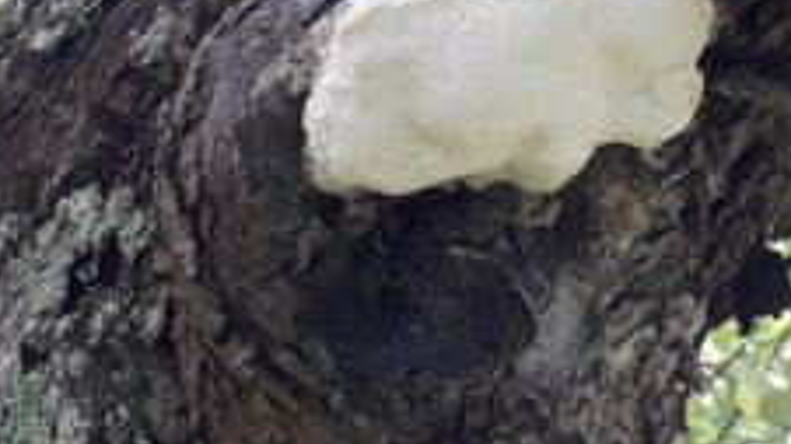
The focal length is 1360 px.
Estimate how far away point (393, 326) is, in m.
0.338
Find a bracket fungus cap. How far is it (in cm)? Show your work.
Location: (509, 64)
Opposite edges: (306, 124), (712, 8)
Span in the image = sqrt((712 - 306)^2 + (124 - 8)^2) = 422 px
True span ≈ 10.5 cm
Depth = focal length * true span / span in the image = 1360 * 10.5 / 422 = 33.8 cm
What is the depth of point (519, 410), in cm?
35.3
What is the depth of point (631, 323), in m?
0.396
